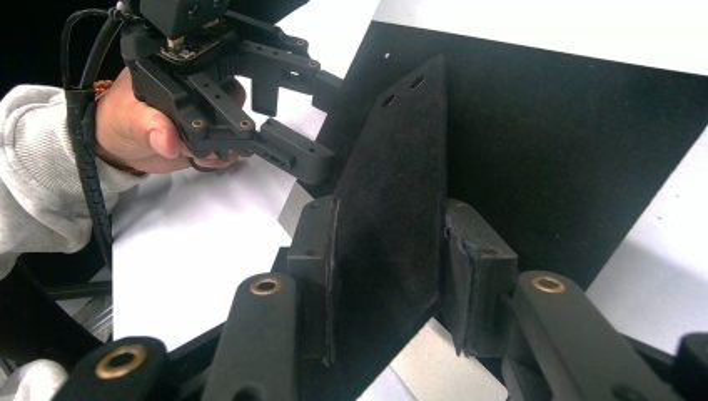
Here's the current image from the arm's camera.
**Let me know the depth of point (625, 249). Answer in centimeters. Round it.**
14 cm

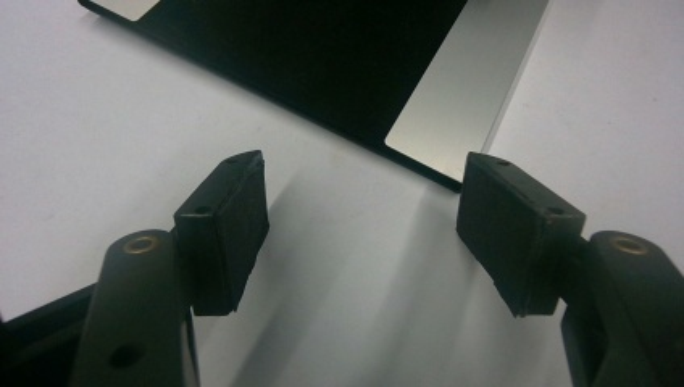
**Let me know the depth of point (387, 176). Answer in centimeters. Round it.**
11 cm

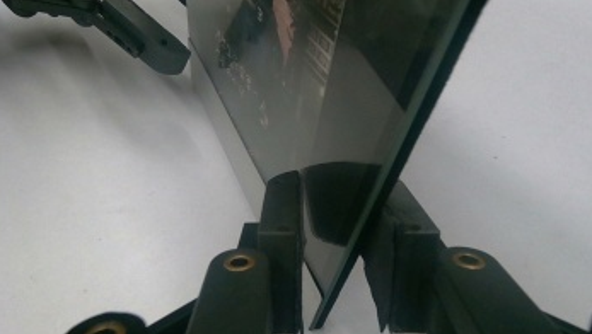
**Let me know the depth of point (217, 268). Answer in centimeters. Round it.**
7 cm

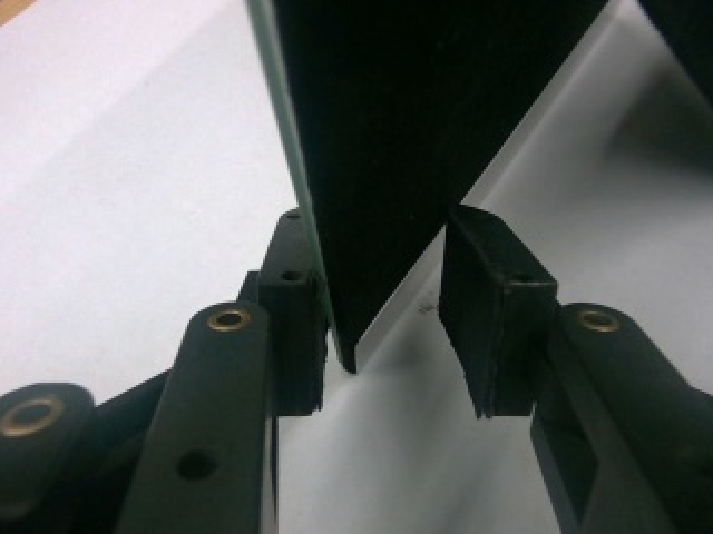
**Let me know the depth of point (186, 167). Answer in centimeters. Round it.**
18 cm

